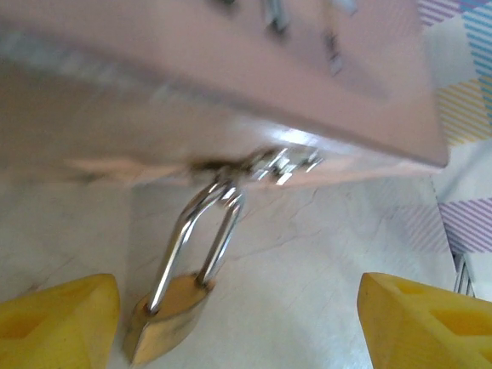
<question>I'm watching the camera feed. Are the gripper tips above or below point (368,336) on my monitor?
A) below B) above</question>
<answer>B)</answer>
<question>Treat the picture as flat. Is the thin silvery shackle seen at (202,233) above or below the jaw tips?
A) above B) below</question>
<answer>A)</answer>
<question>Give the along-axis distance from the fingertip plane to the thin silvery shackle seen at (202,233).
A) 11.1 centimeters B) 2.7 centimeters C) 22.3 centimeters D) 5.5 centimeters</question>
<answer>D)</answer>
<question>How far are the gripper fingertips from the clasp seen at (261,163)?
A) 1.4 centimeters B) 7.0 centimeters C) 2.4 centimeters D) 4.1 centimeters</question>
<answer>D)</answer>
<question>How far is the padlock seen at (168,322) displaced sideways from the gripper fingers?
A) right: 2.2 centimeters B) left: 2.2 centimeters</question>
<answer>B)</answer>
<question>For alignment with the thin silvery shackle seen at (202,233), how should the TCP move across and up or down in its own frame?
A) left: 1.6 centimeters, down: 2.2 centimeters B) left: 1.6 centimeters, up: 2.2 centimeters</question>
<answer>A)</answer>
